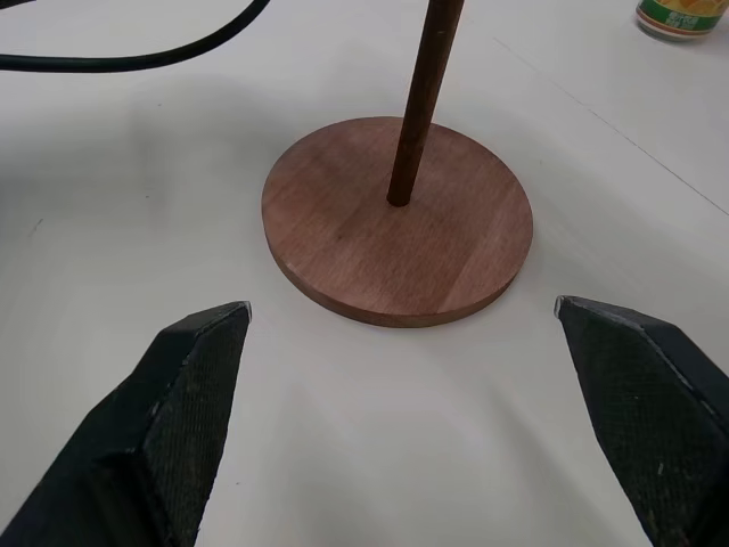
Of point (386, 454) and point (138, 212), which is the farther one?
point (138, 212)

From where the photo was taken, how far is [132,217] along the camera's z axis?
0.23 metres

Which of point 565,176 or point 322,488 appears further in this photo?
point 565,176

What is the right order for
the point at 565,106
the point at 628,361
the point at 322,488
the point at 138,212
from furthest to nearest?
the point at 565,106, the point at 138,212, the point at 322,488, the point at 628,361

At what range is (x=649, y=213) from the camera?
25.5 centimetres

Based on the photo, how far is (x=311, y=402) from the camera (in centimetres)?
17.5

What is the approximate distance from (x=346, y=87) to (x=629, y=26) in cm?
28.4

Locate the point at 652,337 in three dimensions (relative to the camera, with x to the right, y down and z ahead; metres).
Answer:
(0.048, 0.010, 0.073)

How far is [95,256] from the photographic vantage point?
210mm

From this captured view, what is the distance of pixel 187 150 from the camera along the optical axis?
256mm

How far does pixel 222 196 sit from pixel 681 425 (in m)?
0.22

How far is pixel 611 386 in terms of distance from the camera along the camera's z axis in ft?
0.27

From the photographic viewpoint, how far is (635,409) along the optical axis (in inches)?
2.94

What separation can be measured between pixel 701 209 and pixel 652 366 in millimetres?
250

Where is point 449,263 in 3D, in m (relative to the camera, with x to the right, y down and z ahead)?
(0.042, -0.005, 0.212)

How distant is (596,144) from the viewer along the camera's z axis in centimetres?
29.1

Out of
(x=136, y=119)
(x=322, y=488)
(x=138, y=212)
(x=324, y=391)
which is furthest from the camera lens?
(x=136, y=119)

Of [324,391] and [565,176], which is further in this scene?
[565,176]

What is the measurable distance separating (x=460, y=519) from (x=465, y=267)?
0.11 meters

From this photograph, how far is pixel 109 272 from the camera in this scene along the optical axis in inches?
8.08

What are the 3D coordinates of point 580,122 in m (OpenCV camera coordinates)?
(0.150, -0.103, 0.304)

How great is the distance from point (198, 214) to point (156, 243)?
0.03 meters

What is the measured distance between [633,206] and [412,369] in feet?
0.56
